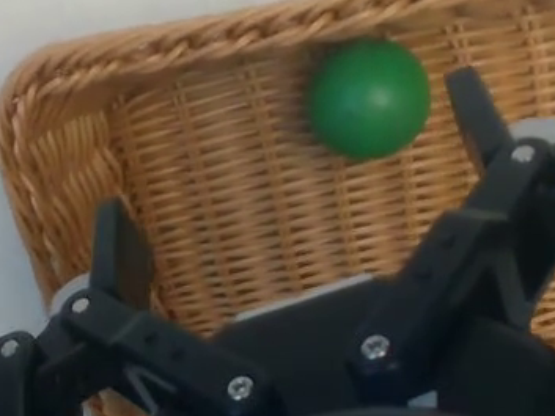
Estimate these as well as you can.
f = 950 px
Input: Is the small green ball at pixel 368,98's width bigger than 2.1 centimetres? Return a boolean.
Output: True
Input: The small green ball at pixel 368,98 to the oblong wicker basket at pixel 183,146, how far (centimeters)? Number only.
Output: 7.8
